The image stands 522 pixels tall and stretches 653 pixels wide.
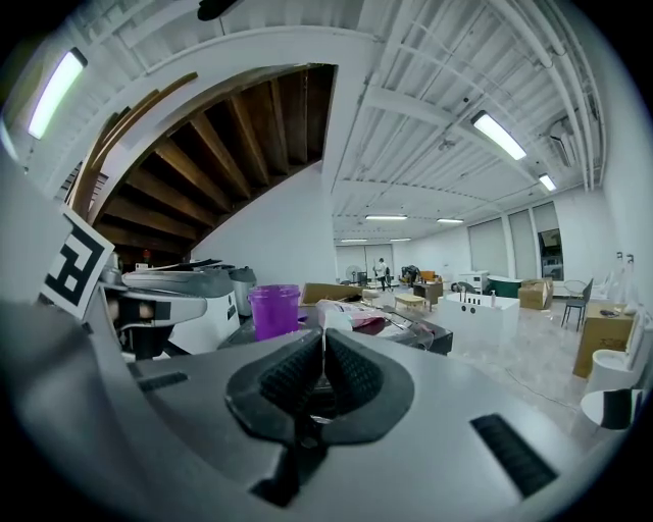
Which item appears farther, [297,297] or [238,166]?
[238,166]

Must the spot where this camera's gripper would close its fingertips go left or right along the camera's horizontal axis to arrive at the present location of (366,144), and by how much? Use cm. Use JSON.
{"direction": "right", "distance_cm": 52.8}

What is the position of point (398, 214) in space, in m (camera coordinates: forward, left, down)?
(3.925, -1.981, -1.120)

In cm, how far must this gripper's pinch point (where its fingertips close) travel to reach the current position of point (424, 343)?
103.8

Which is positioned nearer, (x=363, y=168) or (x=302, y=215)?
(x=302, y=215)

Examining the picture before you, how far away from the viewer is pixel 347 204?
11.551 feet

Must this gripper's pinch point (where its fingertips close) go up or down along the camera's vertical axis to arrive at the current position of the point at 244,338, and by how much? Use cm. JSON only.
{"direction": "down", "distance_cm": 21.8}

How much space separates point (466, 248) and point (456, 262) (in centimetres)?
59.5

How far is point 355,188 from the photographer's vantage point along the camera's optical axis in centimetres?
275.8

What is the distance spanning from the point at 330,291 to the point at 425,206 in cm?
375.1

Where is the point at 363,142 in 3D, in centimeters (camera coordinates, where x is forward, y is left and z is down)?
(165.9, -47.4, -142.9)

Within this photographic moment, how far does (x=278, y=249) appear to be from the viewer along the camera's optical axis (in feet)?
5.819

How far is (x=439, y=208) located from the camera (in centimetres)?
360.7

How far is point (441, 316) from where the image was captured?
2614 millimetres

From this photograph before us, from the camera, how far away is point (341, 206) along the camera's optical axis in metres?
3.608

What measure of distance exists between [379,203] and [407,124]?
7.186 feet

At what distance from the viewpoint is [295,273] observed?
1820 mm

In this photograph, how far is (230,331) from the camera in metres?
0.627

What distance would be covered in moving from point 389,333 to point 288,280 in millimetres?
1511

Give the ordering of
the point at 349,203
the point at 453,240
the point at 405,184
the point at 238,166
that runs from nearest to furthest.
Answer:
the point at 238,166 < the point at 405,184 < the point at 349,203 < the point at 453,240

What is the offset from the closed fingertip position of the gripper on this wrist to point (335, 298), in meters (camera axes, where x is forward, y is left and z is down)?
(1.254, -0.089, 0.335)

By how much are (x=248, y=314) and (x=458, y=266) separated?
5954mm

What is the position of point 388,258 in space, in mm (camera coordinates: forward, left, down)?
(5474, -2300, 114)

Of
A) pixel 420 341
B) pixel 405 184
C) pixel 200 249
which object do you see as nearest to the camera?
pixel 420 341

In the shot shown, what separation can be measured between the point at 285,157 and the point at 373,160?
1.333 meters

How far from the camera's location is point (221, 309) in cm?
60.5

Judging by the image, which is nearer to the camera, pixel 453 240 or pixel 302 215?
pixel 302 215
